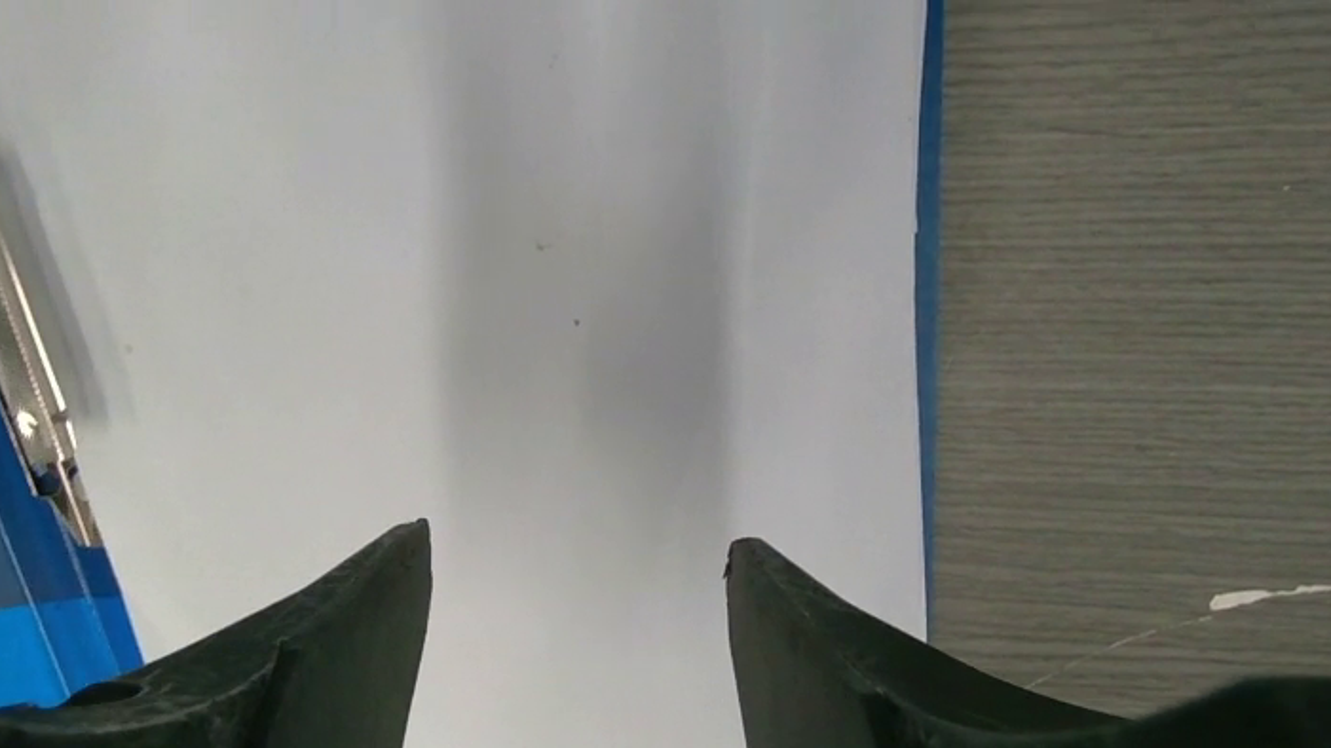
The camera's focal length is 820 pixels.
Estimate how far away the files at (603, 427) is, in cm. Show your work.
Real span ≈ 21.5 cm
Edges: (76, 427), (916, 427)
Apparent span = 916 − 76 = 840 px
Depth = focal length × real span / apparent span = 820 × 21.5 / 840 = 21.0 cm
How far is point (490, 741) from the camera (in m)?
0.24
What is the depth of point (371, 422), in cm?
20.7
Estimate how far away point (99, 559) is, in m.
0.23
